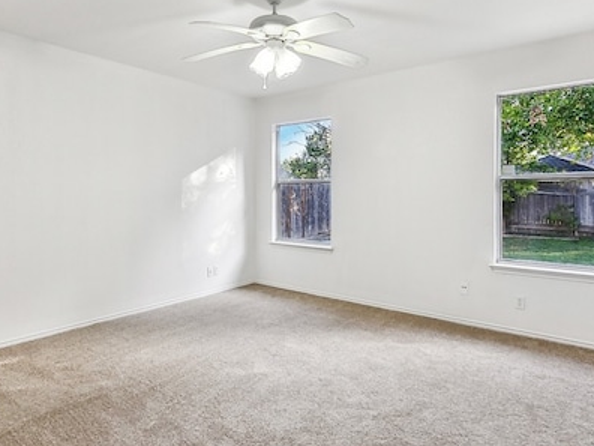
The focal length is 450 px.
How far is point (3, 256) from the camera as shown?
3.57 m

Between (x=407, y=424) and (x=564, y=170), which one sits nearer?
(x=407, y=424)

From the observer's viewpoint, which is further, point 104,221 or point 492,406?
point 104,221

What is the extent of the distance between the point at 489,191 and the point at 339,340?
1.87 m

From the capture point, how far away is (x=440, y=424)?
2.45 meters

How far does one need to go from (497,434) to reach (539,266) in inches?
78.2

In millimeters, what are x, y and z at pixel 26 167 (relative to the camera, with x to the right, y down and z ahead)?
(-2217, -459, 3666)

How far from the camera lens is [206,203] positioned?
17.2 feet

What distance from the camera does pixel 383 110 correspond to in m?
4.69

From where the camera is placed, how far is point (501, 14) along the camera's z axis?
10.2 feet

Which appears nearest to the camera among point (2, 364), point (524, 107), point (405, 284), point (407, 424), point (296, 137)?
point (407, 424)

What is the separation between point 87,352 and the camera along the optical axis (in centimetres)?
348

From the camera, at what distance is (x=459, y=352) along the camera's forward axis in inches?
139

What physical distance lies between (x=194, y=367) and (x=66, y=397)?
813 mm

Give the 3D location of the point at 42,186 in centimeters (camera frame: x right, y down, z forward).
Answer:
(-214, -31, 378)

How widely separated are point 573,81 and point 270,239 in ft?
11.9

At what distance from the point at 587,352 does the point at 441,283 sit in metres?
1.26

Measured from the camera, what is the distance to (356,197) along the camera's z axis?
16.3ft

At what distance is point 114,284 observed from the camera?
438 centimetres

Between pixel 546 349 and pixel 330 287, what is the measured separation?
7.52 ft

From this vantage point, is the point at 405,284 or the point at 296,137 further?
the point at 296,137

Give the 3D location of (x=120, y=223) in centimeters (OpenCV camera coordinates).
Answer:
(-172, -1, 440)

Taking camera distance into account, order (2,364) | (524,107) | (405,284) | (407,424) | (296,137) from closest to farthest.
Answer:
(407,424)
(2,364)
(524,107)
(405,284)
(296,137)
